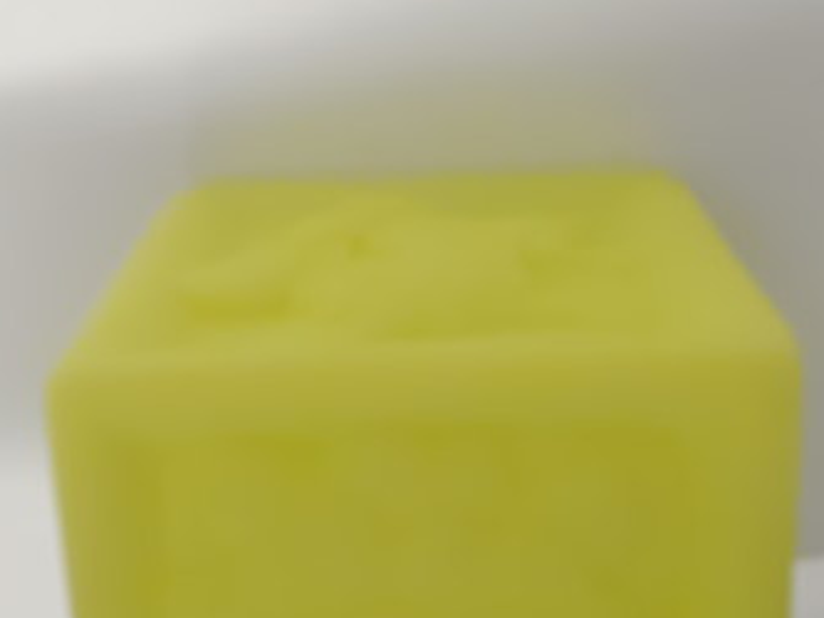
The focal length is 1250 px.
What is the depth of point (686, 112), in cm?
13.5
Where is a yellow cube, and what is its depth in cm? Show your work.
Position in the image: (424, 503)
Edge pixels: (58, 495), (798, 495)
Apparent size = 798 - 58 = 740 px
Real size ≈ 5.5 cm
Depth = focal length * real size / apparent size = 1250 * 5.5 / 740 = 9.3 cm
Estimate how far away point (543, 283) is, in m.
0.105
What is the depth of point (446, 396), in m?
0.091
